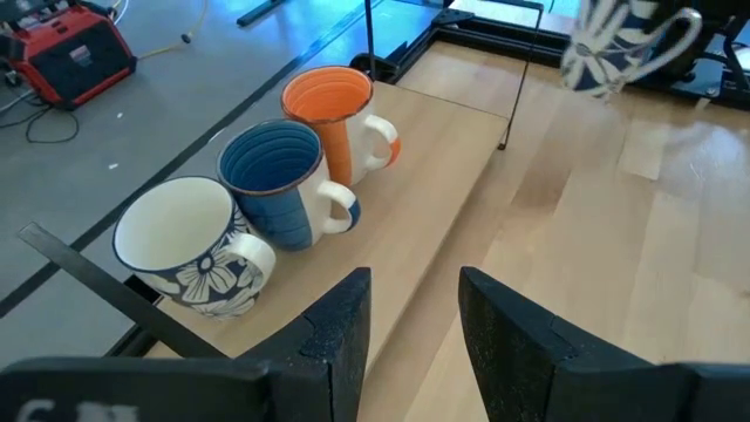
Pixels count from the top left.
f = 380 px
Against the white flowered mug located at x=185, y=244, is the wooden board located at x=413, y=195 nearer to or farther from the camera? Reply closer or farther. Farther.
To place the white flowered mug located at x=185, y=244 at the orange mug located at x=326, y=95, which direction across the image would it travel, left or right? Right.
In the picture, is the white flowered mug located at x=185, y=244 further left or further right than the wooden board located at x=413, y=195? Left.
